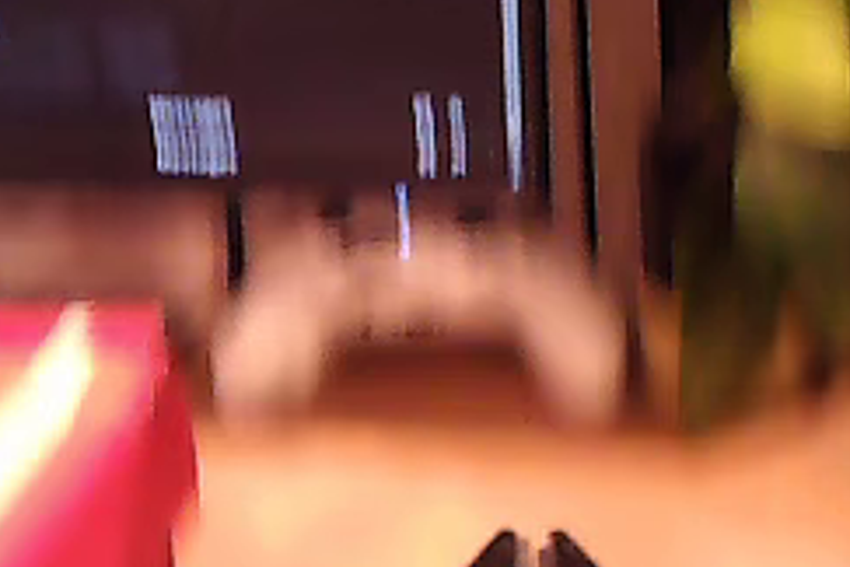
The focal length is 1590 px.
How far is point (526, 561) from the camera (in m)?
0.12
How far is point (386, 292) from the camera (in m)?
0.61
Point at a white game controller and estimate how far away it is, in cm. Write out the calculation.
Position in the image: (442, 285)
Edges: (226, 317), (621, 326)
Size in the image = √((621 - 226)² + (326 - 317)²) = 395 px
Physical size ≈ 15.0 cm
Distance from the camera = focal length · physical size / size in the image = 1590 · 15.0 / 395 = 60.4 cm
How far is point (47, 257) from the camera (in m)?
0.68
